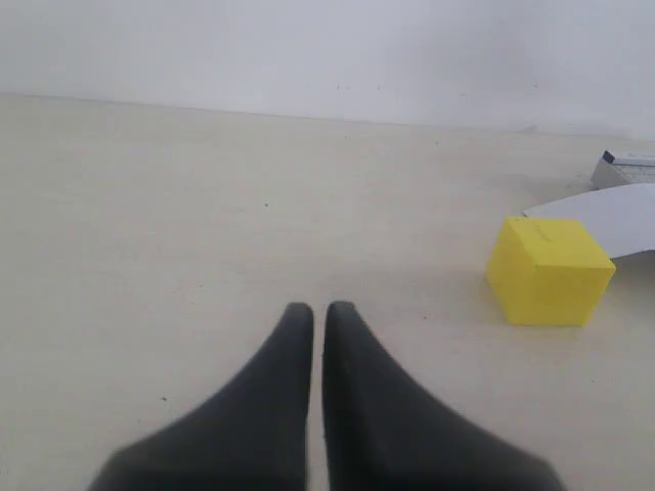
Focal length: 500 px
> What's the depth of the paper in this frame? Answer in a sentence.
The estimated depth of the paper from the camera is 18.8 inches.
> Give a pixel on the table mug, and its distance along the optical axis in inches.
No table mug in view, so I can't say.
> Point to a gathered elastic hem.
I'd need a view that shows the gathered elastic hem, and this one doesn't.
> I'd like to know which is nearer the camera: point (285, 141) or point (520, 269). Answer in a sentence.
Point (285, 141) and point (520, 269) differ in depth, and the closer of them is point (520, 269).
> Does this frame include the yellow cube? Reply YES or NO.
YES
